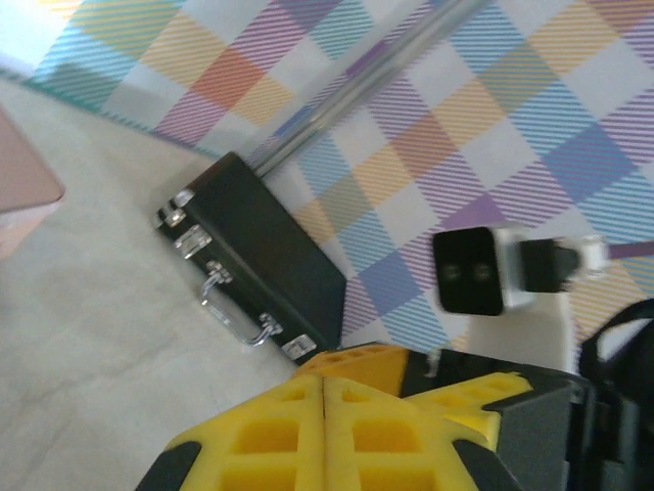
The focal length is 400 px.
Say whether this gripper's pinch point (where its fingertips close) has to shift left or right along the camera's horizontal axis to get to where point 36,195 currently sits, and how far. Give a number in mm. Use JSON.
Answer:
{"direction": "left", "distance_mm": 199}

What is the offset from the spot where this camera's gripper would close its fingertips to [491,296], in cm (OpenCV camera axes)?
(7.5, -1.3, 8.5)

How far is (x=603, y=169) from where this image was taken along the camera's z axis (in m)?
0.570

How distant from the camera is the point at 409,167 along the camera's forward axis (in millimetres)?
708

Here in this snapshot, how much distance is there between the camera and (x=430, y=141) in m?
0.693

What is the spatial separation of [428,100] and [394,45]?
4.52 inches

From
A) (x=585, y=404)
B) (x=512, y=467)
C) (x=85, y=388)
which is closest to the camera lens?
(x=512, y=467)

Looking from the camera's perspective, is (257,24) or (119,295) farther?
(257,24)

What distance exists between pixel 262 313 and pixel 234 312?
3.5 cm

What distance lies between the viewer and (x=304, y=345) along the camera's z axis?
52.9 centimetres

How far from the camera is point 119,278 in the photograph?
0.403 m

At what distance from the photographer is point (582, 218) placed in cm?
57.8

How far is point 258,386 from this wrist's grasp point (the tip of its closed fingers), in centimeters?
41.5

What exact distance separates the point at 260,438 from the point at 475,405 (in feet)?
0.242

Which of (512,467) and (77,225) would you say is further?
(77,225)

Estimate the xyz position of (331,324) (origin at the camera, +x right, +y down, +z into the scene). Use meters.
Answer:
(0.015, 0.110, 0.568)

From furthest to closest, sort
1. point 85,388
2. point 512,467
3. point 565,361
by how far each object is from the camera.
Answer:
point 85,388 → point 565,361 → point 512,467

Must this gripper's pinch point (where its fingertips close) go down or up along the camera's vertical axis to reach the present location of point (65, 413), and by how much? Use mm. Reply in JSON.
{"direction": "down", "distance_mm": 90}

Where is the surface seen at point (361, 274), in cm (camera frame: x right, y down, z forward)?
(7.3, 5.1, 73.3)

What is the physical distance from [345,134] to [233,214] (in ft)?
1.127

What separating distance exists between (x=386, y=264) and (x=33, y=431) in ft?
1.799

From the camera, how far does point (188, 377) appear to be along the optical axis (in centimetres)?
40.6

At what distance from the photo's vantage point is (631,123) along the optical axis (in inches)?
22.00

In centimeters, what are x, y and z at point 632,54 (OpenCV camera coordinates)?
(44.1, -27.2, 56.4)

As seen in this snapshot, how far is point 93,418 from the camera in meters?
0.311

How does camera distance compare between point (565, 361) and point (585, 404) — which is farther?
point (565, 361)

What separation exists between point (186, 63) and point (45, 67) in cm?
16.7
